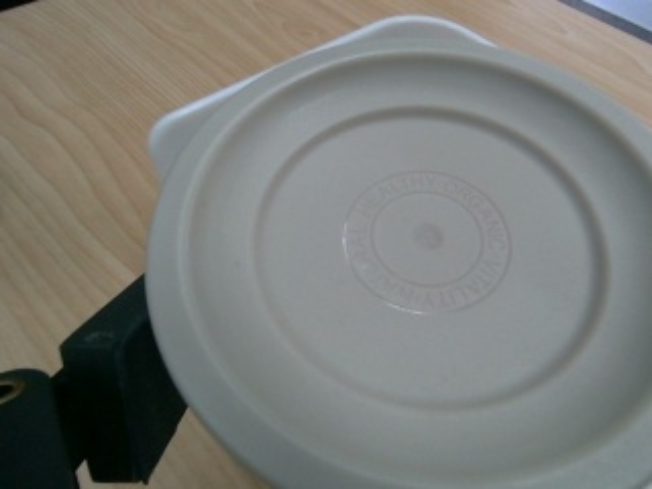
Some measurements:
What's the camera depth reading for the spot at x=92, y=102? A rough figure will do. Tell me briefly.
Estimated at 0.29 metres.
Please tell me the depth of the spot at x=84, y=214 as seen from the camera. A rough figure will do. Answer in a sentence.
Its depth is about 0.24 metres.
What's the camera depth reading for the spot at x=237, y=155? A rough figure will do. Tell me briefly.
0.08 metres.
